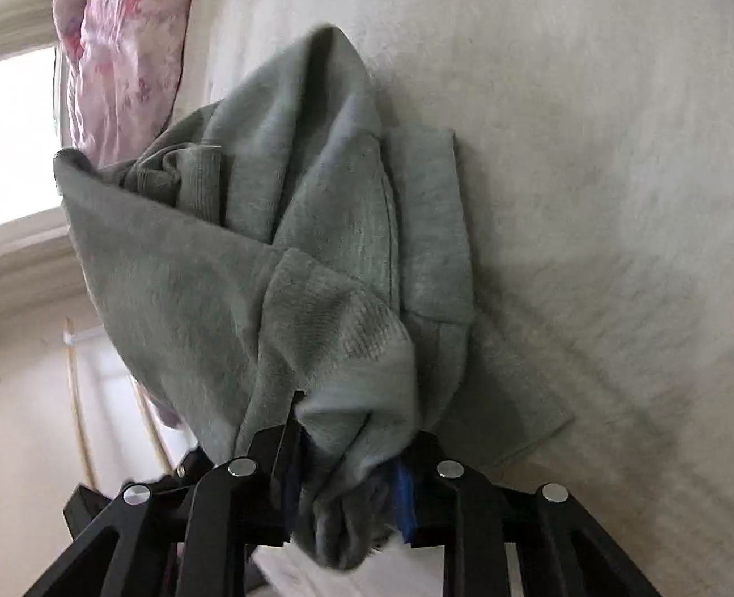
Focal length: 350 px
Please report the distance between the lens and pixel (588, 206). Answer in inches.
Estimated at 4.8 inches.
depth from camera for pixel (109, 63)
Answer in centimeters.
Somewhere near 39.4 centimeters.
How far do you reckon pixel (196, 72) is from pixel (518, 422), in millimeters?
They're about 544 millimeters apart.
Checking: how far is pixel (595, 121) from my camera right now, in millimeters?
I'd estimate 107 millimeters.
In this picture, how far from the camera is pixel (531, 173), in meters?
Depth: 0.138 meters.
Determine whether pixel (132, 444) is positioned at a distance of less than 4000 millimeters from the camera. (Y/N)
Y.
